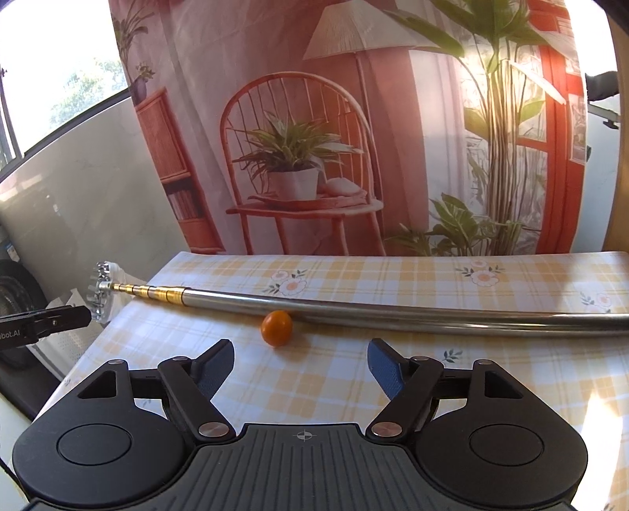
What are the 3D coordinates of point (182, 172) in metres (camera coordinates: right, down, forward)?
(-0.379, -0.323, 0.842)

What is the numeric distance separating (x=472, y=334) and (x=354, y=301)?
154 millimetres

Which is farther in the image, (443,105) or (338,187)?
(338,187)

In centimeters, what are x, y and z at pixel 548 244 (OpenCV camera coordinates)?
(57.0, -6.9, 49.7)

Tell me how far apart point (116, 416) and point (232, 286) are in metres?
0.412

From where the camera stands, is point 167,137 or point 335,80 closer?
point 335,80

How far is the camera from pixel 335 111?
0.567 meters

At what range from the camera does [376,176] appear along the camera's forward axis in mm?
632

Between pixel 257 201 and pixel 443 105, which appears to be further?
pixel 257 201

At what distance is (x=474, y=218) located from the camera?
0.575 metres

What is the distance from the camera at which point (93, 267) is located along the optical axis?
1128mm

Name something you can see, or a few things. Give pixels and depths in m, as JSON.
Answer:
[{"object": "long metal pole", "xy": [393, 312], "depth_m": 0.294}, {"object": "table", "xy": [347, 386], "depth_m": 0.265}]

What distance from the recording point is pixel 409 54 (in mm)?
423

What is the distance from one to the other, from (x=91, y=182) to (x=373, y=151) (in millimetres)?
1139

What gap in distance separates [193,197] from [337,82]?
58.4cm

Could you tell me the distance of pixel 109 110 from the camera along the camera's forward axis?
872 millimetres

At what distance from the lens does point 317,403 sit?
0.258 m

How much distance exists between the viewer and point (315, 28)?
17.78 inches
